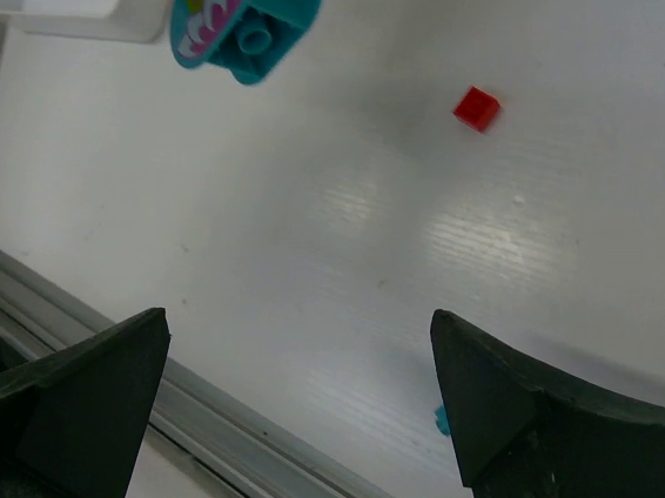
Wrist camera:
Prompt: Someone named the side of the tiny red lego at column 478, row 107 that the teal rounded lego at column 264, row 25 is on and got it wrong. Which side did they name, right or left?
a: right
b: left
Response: a

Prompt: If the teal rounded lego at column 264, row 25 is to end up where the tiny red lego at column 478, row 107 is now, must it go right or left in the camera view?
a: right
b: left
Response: a

